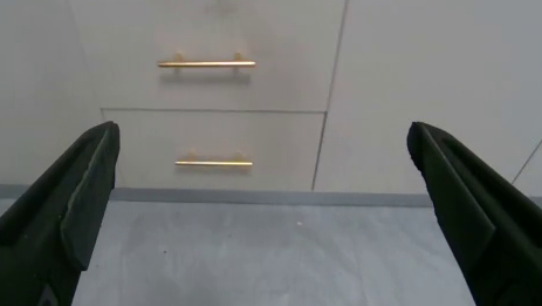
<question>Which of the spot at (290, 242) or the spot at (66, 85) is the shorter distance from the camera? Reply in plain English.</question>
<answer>Of the two, the spot at (290, 242) and the spot at (66, 85), the one nearest the camera is the spot at (66, 85).</answer>
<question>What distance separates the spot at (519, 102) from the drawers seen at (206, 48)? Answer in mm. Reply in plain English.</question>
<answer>The Euclidean distance from the spot at (519, 102) to the drawers seen at (206, 48) measures 565 millimetres.</answer>
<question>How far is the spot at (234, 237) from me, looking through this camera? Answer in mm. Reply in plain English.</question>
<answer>In camera coordinates, the spot at (234, 237) has a depth of 804 millimetres.</answer>
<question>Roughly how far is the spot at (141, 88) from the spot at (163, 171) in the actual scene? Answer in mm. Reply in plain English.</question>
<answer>A string stretched from the spot at (141, 88) to the spot at (163, 171) would measure 229 millimetres.</answer>
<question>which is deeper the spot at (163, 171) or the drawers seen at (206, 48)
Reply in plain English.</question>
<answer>Out of the spot at (163, 171) and the drawers seen at (206, 48), the one further from the camera is the spot at (163, 171).</answer>
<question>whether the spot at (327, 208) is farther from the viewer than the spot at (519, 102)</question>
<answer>Yes.</answer>
